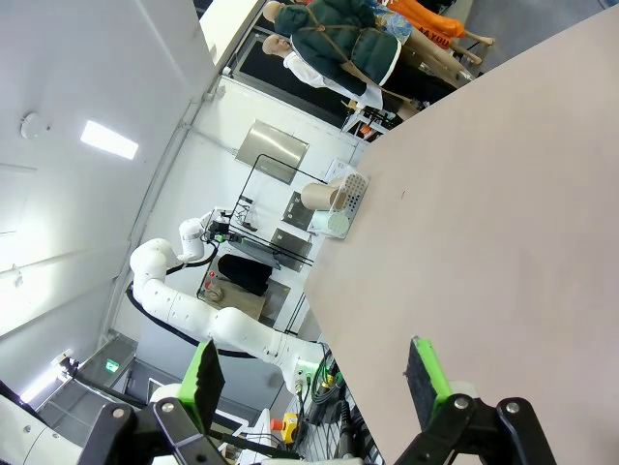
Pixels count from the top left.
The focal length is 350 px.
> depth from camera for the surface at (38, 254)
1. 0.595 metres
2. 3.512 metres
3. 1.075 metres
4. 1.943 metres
4.
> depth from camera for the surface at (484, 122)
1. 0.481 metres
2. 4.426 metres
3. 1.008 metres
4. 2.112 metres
1.
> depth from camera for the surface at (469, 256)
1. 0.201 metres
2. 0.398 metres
2.
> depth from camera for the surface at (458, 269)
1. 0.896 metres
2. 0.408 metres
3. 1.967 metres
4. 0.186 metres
2.
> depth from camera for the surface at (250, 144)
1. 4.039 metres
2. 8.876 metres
1.
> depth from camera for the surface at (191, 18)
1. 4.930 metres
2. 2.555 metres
2.
